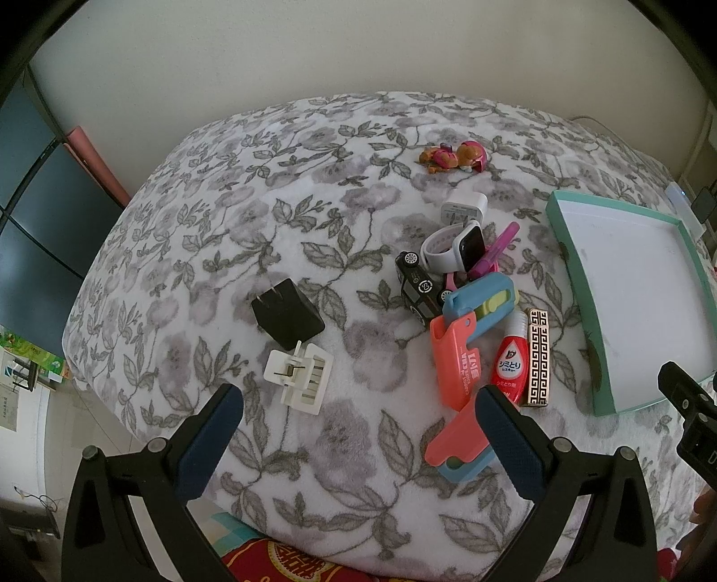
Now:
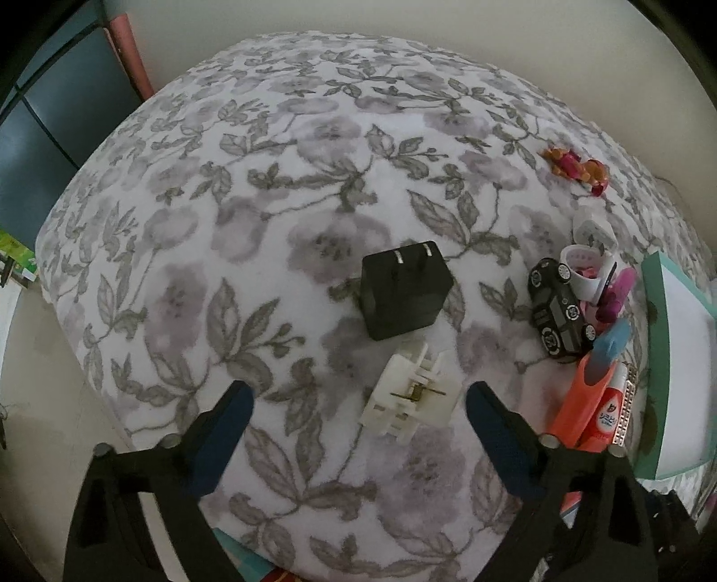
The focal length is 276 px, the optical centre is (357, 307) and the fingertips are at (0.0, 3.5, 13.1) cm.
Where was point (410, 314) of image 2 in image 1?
[290, 327]
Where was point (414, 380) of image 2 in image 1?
[287, 363]
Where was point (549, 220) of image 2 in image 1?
[422, 217]
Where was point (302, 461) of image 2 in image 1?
[257, 439]
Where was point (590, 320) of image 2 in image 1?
[450, 286]
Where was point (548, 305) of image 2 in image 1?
[403, 289]
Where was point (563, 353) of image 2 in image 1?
[427, 321]
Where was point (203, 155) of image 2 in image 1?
[173, 256]
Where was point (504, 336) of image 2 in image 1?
[382, 324]
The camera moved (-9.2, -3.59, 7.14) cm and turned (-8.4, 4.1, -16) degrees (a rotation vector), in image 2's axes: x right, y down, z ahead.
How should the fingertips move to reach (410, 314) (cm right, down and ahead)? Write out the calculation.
Match in image 1: (290, 327)
Lens distortion: small
Corrected for the turn = (290, 327) rotated by (8.4, -4.1, 16) degrees = (271, 264)
Disparity in x = 271 - 410 = -139 px
Pixels from centre = 271 - 357 = -86 px
Depth = (focal length · move right - pixels from centre · move ahead) / disparity = (276 · (-9.2) - (-86) · 7.14) / (-139) = (-2539.2 - (-614.04)) / (-139) = -1925.16 / (-139) = 13.9 cm
Right of the camera = (x - centre x) · depth / focal length = (410 - 357) · 13.9 / 276 = 2.7 cm
Down from the camera = (y - centre y) · depth / focal length = (314 - 307) · 13.9 / 276 = 0.4 cm
Offset = (right, down, depth) - fingertips = (2.7, 0.4, 13.9) - (0.0, 3.5, 13.1) = (2.7, -3.1, 0.8) cm
Is that point where the fingertips would close? no
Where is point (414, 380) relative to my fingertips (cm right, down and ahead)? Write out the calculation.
Match in image 1: (287, 363)
Lens distortion: small
Corrected for the turn = (287, 363) rotated by (8.4, -4.1, 16) degrees = (260, 299)
Disparity in x = 260 - 414 = -154 px
Pixels from centre = 260 - 357 = -97 px
Depth = (focal length · move right - pixels from centre · move ahead) / disparity = (276 · (-9.2) - (-97) · 7.14) / (-154) = (-2539.2 - (-692.58)) / (-154) = -1846.62 / (-154) = 12.0 cm
Right of the camera ≈ 2.6 cm
Down from the camera ≈ 3.3 cm
Offset = (right, down, depth) - fingertips = (2.6, 3.3, 12.0) - (0.0, 3.5, 13.1) = (2.6, -0.2, -1.1) cm
Is that point where the fingertips would close? maybe
